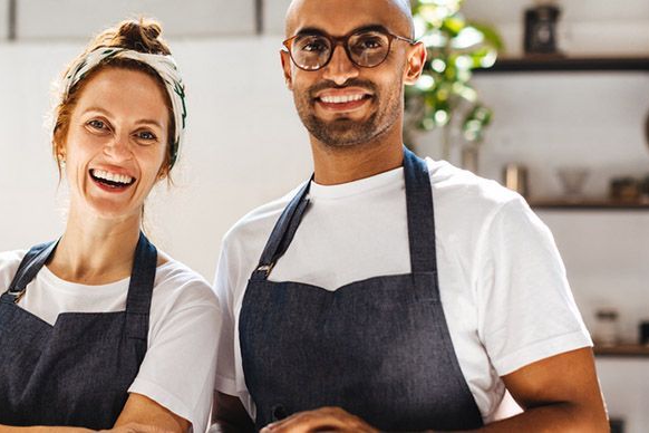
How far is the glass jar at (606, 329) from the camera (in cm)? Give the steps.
Edge pixels: (606, 307), (606, 347)
True span ≈ 19.4 cm
Span in the image = 347 - 307 = 40 px
Focal length ≈ 1040 px
Depth = focal length × true span / span in the image = 1040 × 19.4 / 40 = 504.4 cm
